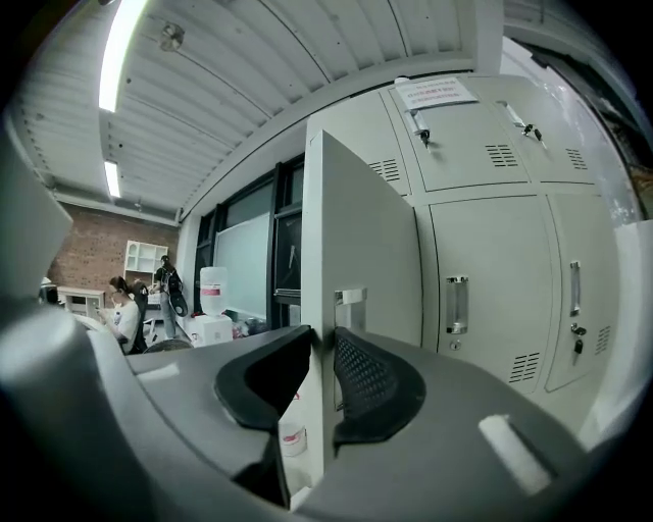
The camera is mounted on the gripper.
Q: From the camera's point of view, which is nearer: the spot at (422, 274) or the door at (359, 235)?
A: The door at (359, 235)
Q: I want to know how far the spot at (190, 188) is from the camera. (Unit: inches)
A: 88.3 in
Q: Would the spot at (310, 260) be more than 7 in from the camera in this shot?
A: No
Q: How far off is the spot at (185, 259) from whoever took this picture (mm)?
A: 2548 mm
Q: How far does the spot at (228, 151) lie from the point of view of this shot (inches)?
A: 64.9 in
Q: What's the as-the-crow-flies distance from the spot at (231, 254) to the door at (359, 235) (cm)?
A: 243.7 cm
